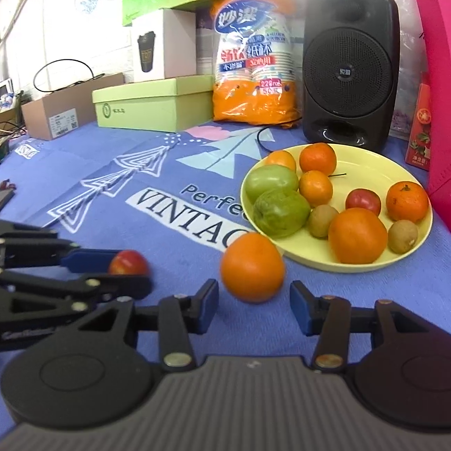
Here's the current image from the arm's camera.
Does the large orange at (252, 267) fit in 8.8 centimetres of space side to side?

Yep

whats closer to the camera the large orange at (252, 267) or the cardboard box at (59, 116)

large orange

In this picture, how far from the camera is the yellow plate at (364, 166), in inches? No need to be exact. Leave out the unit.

11

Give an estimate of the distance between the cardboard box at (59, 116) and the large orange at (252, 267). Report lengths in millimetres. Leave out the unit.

649

